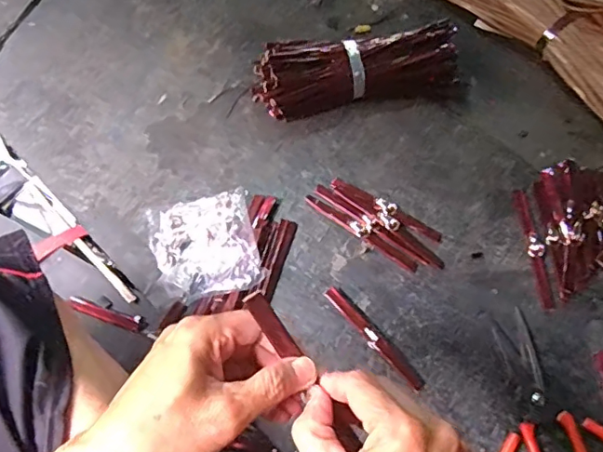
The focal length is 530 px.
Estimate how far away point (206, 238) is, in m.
0.578
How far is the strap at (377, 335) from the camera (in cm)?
56.5
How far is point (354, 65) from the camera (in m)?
0.631
